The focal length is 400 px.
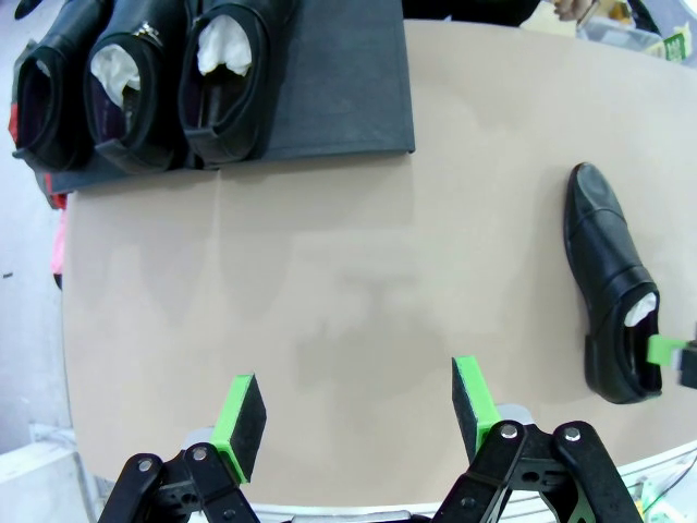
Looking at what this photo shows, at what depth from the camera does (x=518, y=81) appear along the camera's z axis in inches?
17.15

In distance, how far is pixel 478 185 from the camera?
42.5cm

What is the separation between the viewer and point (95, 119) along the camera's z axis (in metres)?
0.30

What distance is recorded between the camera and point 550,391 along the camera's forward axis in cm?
40.1

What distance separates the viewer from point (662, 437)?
38.5 centimetres

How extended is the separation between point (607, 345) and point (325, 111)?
36.8cm

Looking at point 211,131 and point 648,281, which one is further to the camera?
point 648,281

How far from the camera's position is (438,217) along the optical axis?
1.390 ft

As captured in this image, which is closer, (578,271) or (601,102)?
(578,271)

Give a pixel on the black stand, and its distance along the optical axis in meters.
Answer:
(339,88), 0.363 meters

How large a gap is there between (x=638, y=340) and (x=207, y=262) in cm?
47.6

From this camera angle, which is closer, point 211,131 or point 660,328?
point 211,131

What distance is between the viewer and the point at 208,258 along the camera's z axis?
0.43m

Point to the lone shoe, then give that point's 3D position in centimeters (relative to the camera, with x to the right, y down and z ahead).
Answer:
(610, 283), at (26.1, 1.6, 34.1)

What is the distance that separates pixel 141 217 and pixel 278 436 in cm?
30.8

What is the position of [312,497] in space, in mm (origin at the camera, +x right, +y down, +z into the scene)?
(-46, 264, 400)

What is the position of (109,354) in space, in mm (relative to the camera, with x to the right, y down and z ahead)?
(-305, 109, 424)

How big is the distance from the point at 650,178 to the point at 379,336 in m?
0.42

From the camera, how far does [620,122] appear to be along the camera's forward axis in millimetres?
426
